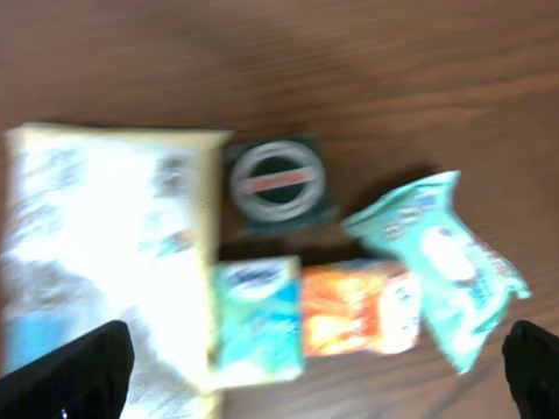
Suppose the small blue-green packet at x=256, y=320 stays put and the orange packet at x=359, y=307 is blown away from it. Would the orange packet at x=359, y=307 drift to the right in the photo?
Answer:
Yes
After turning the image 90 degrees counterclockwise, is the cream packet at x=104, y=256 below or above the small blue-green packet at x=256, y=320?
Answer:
Below
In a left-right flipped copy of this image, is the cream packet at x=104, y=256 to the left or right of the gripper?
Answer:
Right
